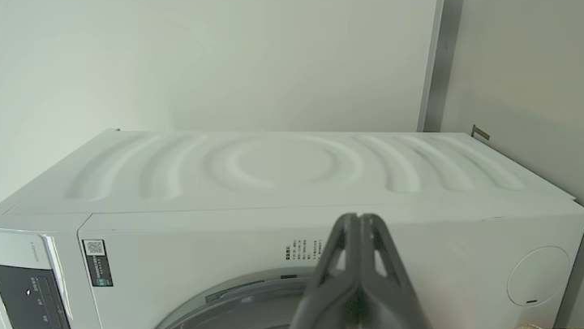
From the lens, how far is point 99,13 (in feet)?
2.362

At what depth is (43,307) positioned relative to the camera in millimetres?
401

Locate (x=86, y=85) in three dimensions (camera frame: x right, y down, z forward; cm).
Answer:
(-36.3, -13.9, 76.3)

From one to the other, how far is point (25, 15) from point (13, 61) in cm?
8.2

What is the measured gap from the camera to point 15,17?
715 millimetres

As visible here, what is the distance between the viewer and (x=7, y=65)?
29.11 inches

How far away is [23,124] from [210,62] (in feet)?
1.174

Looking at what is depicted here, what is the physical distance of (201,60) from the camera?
0.746m

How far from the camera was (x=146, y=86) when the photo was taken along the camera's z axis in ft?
2.493

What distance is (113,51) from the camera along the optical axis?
742 mm

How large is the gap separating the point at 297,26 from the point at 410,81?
25.4 cm

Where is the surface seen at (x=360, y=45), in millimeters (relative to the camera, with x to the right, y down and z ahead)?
(128, -223, 755)

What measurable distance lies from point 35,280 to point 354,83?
1.948 feet

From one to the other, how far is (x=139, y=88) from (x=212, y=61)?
5.44 inches

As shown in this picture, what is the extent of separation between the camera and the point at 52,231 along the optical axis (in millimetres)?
366

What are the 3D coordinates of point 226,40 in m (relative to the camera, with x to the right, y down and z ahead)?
(-0.114, -0.218, 0.736)

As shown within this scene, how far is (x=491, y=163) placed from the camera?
51.7cm
